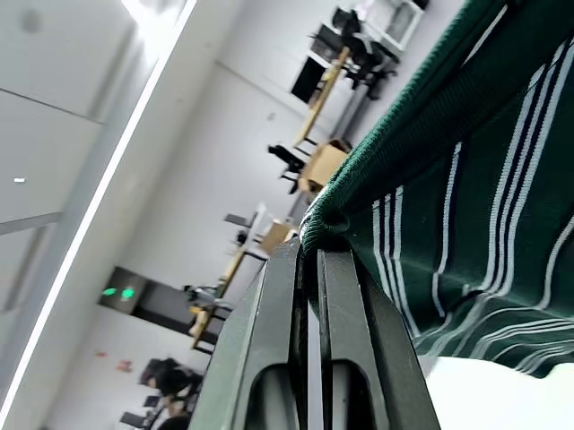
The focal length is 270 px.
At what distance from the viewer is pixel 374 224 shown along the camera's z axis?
0.320ft

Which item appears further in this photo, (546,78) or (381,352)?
(546,78)

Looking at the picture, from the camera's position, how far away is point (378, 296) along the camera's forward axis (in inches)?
2.58

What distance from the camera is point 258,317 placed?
62 millimetres

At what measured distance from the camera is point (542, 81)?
0.089 metres

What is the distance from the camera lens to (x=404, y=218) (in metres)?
0.099

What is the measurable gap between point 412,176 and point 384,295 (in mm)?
45

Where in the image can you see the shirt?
[466,225]

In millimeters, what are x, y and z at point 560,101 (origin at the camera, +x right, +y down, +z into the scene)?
(91, -45, 92)

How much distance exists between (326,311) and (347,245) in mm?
23

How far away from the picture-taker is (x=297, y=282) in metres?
0.071

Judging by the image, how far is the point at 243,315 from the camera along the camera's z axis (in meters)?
0.063

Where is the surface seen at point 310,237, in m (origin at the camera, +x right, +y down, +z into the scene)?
(0.005, 0.002, 0.080)

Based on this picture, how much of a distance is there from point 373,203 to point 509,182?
0.169 ft

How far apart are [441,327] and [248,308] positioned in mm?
128

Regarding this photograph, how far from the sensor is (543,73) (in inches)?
3.49

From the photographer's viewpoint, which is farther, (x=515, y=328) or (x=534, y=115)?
(x=515, y=328)

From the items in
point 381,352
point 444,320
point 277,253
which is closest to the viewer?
point 381,352
